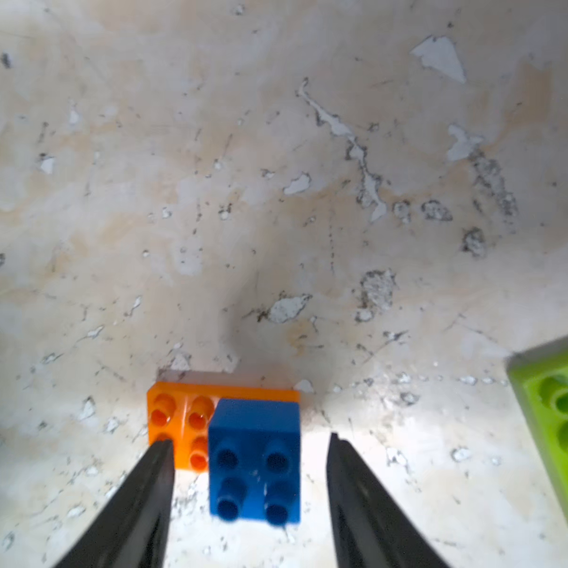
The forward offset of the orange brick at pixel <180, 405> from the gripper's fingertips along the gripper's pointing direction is 3 cm.
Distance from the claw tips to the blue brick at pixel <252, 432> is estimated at 1 cm.
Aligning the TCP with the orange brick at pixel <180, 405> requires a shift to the left.
